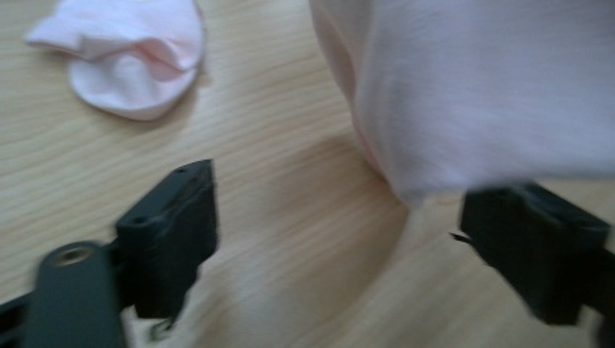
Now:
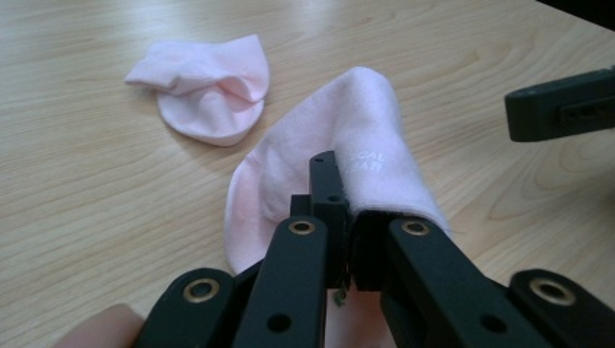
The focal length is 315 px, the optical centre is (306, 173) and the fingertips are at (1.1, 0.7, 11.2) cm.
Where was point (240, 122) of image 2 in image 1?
[164, 93]
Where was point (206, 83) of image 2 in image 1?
[119, 45]
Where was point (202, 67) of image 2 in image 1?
[116, 26]
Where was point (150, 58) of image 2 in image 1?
[60, 16]
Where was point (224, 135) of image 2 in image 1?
[140, 107]
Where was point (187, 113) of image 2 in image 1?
[101, 82]
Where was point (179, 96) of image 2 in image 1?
[92, 61]
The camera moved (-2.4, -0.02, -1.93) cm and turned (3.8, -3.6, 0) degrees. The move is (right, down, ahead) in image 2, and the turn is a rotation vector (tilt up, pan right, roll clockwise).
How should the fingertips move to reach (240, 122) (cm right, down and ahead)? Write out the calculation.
Same point in image 1: (164, 93)
Lens distortion: small
With the camera's turn undone = (164, 93) rotated by (-3.8, 3.6, 0) degrees = (189, 117)
Shift in x = 189 - 240 = -51 px
Pixels from centre = 189 - 306 = -117 px
Depth = (focal length * move right - pixels from centre * move ahead) / shift = (315 * (-2.4) - (-117) * (-1.93)) / (-51) = (-756 - 225.81) / (-51) = -981.81 / (-51) = 19.3 cm
Right of the camera = (x - centre x) * depth / focal length = (240 - 306) * 19.3 / 315 = -4.0 cm
Down from the camera = (y - centre y) * depth / focal length = (122 - 173) * 19.3 / 315 = -3.1 cm
From the fingertips = (right, down, depth) - fingertips = (-4.0, -3.1, 19.3) - (1.1, 0.7, 11.2) = (-5.1, -3.8, 8.1) cm
Between the fingers? no
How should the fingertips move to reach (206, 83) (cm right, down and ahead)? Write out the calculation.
Same point in image 1: (119, 45)
Lens distortion: small
With the camera's turn undone = (119, 45) rotated by (-3.8, 3.6, 0) degrees = (149, 73)
Shift in x = 149 - 206 = -57 px
Pixels from centre = 149 - 306 = -157 px
Depth = (focal length * move right - pixels from centre * move ahead) / shift = (315 * (-2.4) - (-157) * (-1.93)) / (-57) = (-756 - 303.01) / (-57) = -1059.01 / (-57) = 18.6 cm
Right of the camera = (x - centre x) * depth / focal length = (206 - 306) * 18.6 / 315 = -5.9 cm
Down from the camera = (y - centre y) * depth / focal length = (83 - 173) * 18.6 / 315 = -5.3 cm
From the fingertips = (right, down, depth) - fingertips = (-5.9, -5.3, 18.6) - (1.1, 0.7, 11.2) = (-7.0, -6.0, 7.4) cm
Between the fingers? no
